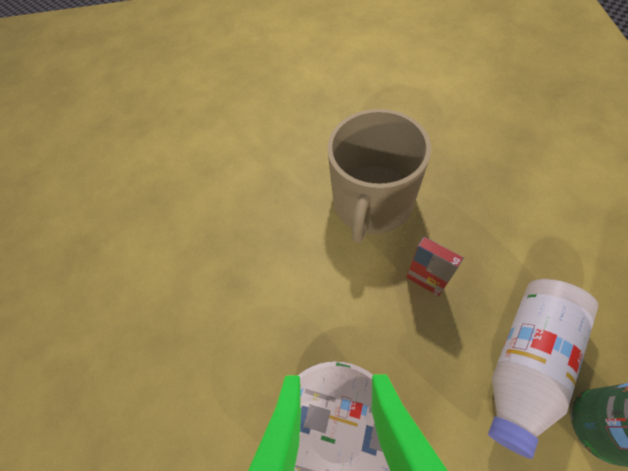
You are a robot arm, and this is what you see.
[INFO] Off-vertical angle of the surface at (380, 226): 2°
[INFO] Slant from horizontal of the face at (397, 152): 89°
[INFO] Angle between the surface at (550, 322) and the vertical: 71°
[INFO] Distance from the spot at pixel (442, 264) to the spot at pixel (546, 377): 0.105 metres
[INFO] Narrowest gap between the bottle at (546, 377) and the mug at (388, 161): 0.124 metres
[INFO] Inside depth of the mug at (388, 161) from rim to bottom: 0.079 metres
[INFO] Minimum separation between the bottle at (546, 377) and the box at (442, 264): 0.060 metres
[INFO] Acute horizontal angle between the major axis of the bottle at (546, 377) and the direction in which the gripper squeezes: 57°
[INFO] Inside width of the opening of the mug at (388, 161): 0.084 metres
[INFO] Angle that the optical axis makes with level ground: 62°
